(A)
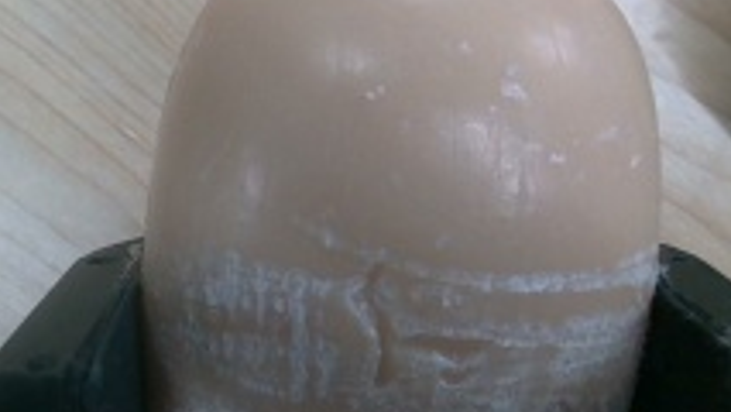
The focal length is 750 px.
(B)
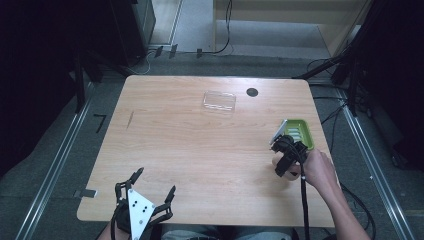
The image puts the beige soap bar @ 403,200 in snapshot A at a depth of 5.9 cm.
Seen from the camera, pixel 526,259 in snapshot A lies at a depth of 6.2 cm.
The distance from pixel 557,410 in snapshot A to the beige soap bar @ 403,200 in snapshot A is 2.5 cm.
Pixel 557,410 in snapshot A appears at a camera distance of 6.7 cm.
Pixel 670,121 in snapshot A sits 14.3 cm from the camera.
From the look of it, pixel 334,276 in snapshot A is 6.0 cm from the camera.
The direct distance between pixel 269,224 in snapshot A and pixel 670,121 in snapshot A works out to 10.7 cm.
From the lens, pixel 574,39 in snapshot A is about 6.3 cm away.
